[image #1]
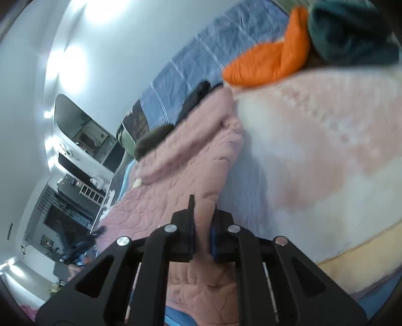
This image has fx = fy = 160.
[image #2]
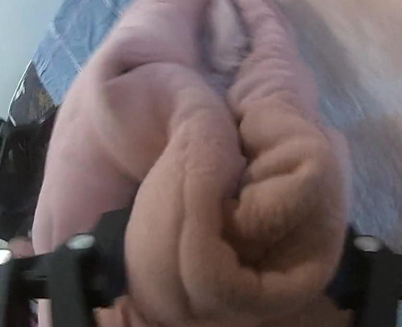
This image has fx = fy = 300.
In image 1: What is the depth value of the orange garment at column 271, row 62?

0.36 m

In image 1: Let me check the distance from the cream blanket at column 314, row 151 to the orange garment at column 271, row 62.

0.35 m

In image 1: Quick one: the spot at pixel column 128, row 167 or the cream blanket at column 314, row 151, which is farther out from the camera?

The spot at pixel column 128, row 167

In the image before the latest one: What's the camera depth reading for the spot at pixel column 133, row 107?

1.55 m

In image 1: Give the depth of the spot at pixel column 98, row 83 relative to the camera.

1.49 m

